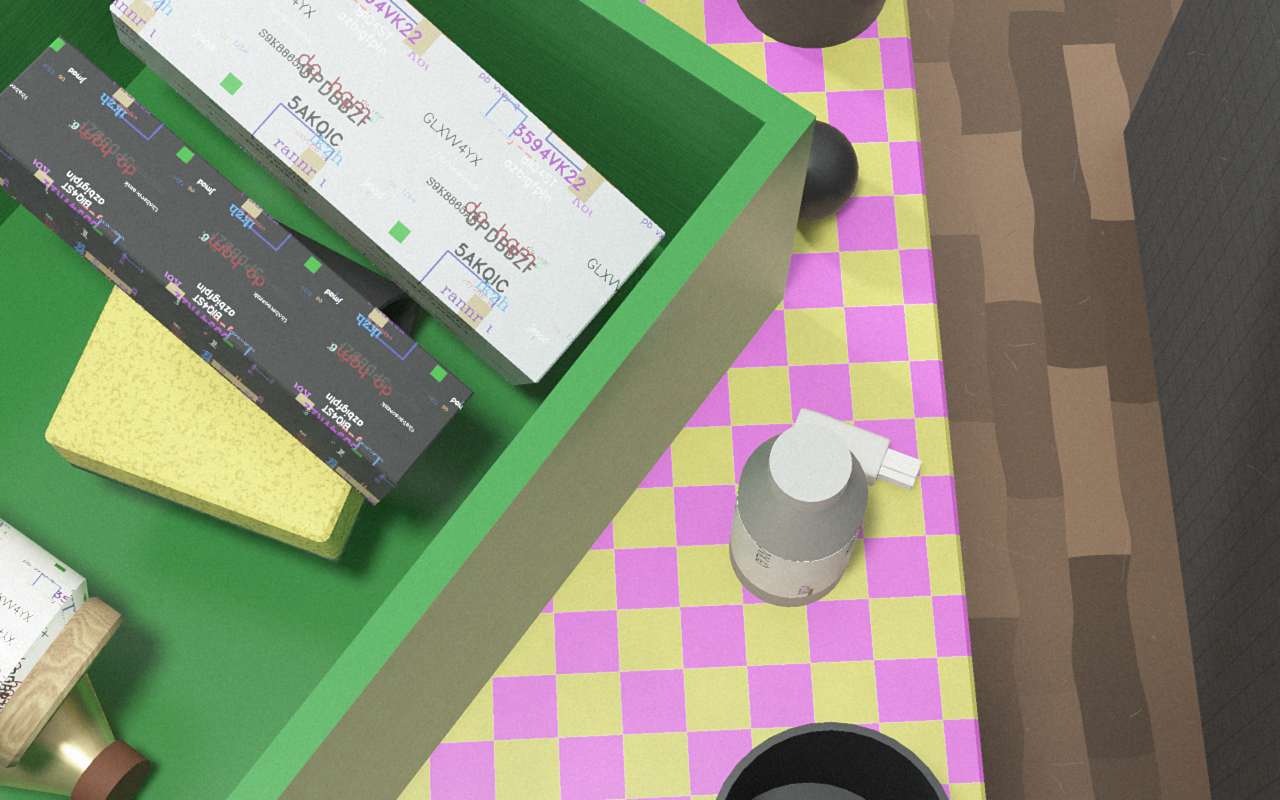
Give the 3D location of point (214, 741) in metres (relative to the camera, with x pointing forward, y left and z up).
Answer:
(0.925, 0.168, -0.135)

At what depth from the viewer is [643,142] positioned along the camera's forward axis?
3.019 ft

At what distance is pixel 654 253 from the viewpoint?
3.278ft

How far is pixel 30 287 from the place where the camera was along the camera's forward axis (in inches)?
39.00

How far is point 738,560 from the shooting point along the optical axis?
933 mm

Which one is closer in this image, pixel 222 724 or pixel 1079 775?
pixel 222 724

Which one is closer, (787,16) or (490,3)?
(490,3)

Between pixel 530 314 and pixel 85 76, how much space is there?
179 millimetres

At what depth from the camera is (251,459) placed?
2.808 ft

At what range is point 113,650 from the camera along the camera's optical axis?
93.7cm

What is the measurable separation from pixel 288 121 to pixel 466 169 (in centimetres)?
6.7

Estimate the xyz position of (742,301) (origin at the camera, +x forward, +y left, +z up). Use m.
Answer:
(0.923, -0.040, 0.039)

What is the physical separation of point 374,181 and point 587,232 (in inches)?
3.16

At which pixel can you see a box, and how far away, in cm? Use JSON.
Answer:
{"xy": [220, 272], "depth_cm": 81.5}

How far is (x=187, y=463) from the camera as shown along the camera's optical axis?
856 millimetres

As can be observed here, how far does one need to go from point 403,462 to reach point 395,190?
104 mm

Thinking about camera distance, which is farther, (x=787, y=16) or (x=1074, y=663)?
(x=1074, y=663)

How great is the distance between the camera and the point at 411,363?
0.83 meters
